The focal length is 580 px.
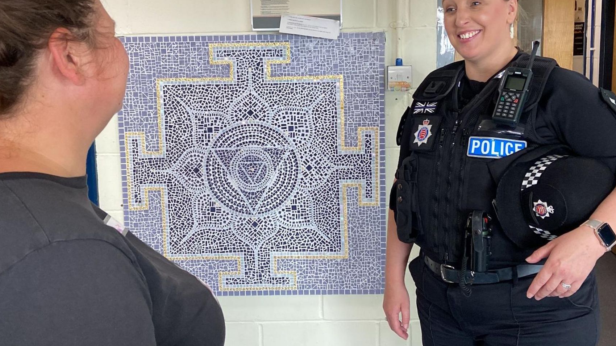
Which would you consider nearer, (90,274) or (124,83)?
(90,274)

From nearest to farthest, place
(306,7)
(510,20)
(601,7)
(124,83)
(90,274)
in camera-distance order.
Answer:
(90,274)
(124,83)
(510,20)
(306,7)
(601,7)

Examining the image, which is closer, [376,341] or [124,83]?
[124,83]

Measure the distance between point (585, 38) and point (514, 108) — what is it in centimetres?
411

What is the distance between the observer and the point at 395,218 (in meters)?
1.59

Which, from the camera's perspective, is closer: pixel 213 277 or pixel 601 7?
pixel 213 277

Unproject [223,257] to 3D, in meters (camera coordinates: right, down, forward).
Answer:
(-0.32, 0.31, 2.18)

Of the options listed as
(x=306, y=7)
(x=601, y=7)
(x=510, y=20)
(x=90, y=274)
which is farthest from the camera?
(x=601, y=7)

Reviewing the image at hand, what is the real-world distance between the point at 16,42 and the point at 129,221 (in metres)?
1.61

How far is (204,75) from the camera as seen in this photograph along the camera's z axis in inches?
81.8

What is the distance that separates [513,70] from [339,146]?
840mm

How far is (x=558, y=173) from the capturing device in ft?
4.08

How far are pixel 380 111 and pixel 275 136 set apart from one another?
386 millimetres

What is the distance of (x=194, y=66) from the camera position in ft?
6.80

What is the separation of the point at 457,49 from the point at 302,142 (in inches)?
30.1

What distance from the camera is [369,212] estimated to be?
6.98 feet

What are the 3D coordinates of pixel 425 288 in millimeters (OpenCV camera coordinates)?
(300, 297, 1499)

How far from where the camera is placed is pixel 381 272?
217 centimetres

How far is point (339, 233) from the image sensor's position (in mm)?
2147

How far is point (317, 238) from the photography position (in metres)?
2.15

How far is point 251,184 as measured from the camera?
2137 millimetres

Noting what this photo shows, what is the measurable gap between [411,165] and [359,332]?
0.95 m

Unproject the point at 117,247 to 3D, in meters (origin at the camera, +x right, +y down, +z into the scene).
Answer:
(-0.21, 0.08, 0.66)
